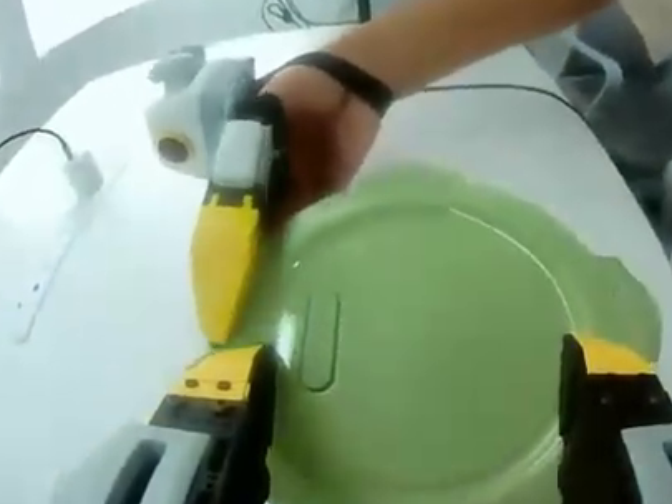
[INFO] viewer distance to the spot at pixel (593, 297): 4.6 in
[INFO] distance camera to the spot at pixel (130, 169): 15.2 in
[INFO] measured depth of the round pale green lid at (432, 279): 5.6 in
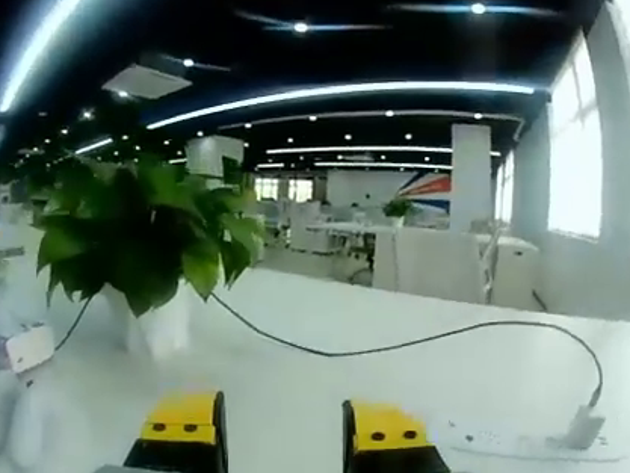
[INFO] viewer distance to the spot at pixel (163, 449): 2.4 in
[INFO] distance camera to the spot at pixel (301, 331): 23.6 in
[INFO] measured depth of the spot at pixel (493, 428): 11.5 in
